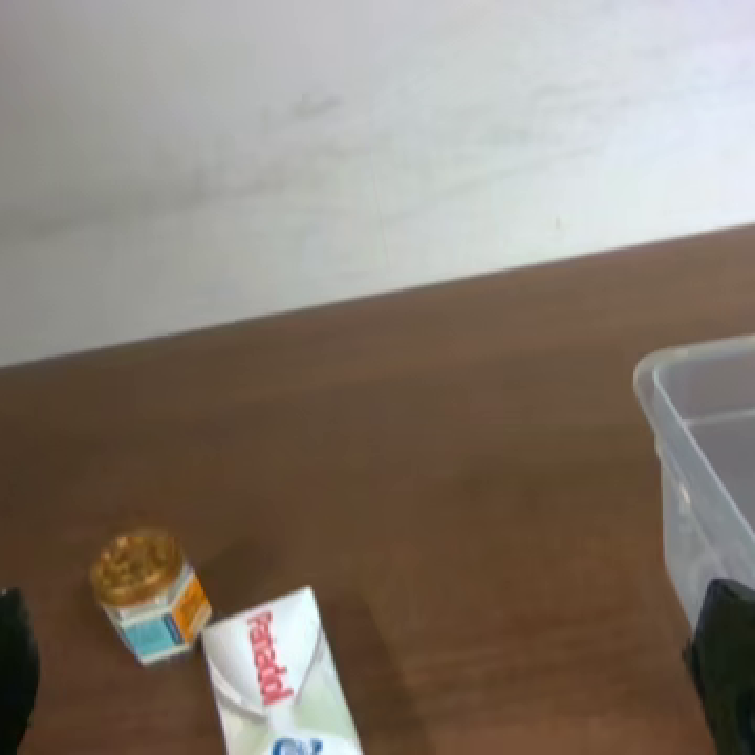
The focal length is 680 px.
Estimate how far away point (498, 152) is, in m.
0.587
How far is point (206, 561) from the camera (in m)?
0.369
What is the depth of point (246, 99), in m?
0.564
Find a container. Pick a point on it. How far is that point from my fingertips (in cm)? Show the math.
Where the fingertips would meet: at (365, 620), depth ~ 9.5 cm
Container: at (143, 577), depth ~ 29.1 cm
Forward = object depth - fingertip depth = 29.1 - 9.5 = 19.6 cm
Right of the fingertips ~ -9.7 cm
Down from the fingertips ~ 5.1 cm
Distance = sqrt(forward**2 + right**2 + down**2) = sqrt(19.6**2 + (-9.7)**2 + 5.1**2) = 22.5 cm
